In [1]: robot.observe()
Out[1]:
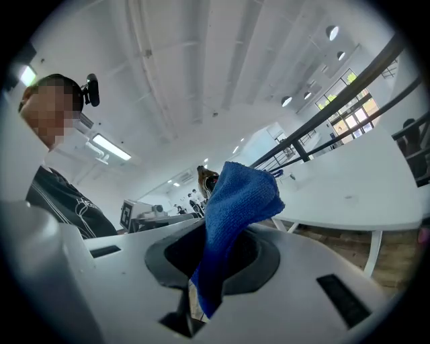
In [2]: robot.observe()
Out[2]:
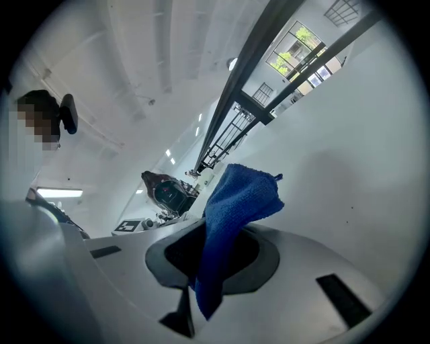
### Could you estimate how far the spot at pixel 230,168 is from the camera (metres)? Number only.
0.1

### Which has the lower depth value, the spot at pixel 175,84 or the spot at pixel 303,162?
spot at pixel 303,162

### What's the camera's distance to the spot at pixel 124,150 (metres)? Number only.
2.6

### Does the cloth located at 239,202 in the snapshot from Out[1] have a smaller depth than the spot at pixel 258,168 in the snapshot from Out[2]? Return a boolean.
True

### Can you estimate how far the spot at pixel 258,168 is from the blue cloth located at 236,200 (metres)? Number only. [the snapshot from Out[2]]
0.2

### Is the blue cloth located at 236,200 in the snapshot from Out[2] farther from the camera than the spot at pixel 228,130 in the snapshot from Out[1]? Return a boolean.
False

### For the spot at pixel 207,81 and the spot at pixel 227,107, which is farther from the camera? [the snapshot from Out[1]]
spot at pixel 227,107

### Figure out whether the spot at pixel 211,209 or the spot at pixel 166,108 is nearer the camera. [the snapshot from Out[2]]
spot at pixel 211,209

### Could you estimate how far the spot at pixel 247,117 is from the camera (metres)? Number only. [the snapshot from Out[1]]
4.5

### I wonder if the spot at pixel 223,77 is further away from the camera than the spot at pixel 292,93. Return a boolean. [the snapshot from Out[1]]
False

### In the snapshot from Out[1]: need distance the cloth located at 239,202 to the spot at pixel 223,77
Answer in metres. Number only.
4.1

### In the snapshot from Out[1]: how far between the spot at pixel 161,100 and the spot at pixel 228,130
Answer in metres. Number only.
2.9

